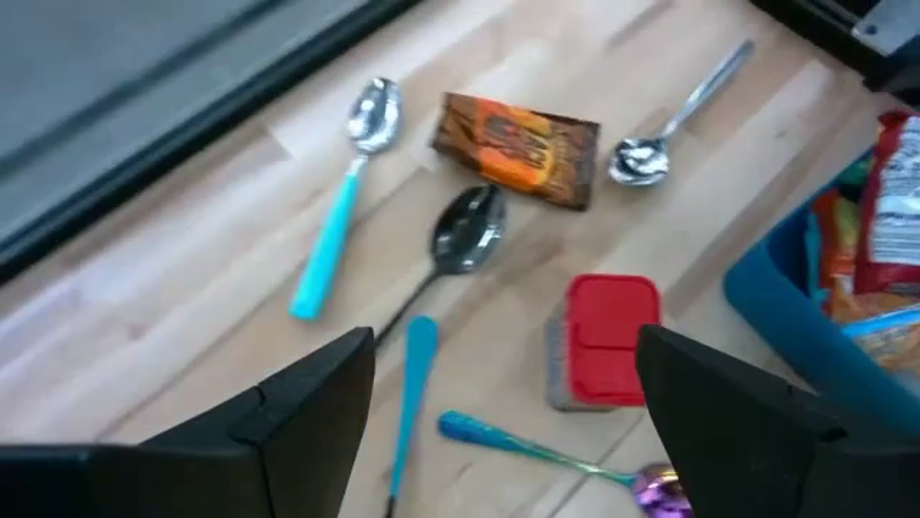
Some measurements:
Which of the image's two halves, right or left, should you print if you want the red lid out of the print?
left
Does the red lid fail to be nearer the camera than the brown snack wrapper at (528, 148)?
no
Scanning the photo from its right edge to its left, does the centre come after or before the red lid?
after
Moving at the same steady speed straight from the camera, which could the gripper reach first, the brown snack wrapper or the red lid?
the red lid
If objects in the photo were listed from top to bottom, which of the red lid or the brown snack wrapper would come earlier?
the brown snack wrapper
